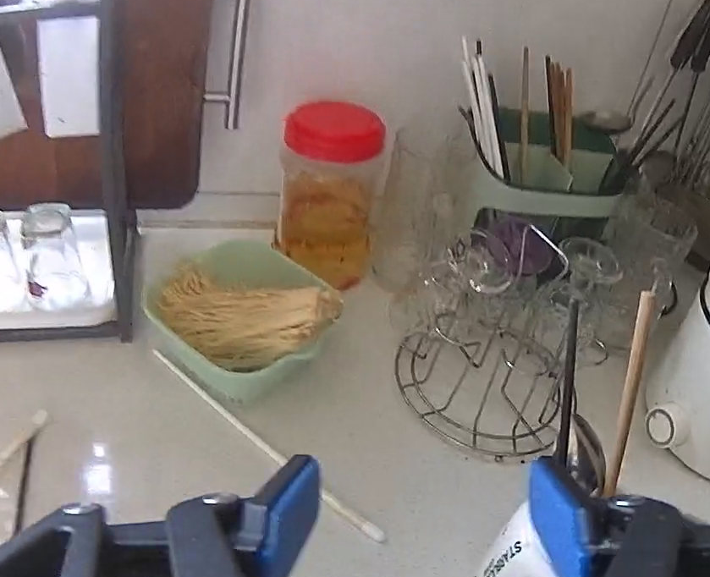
Looking through the camera, point (313, 282) is about 54 cm away.
Measured point to point, point (308, 441) and point (481, 526) are 15 cm apart.
The distance between the lens and point (353, 438) is 49 cm.
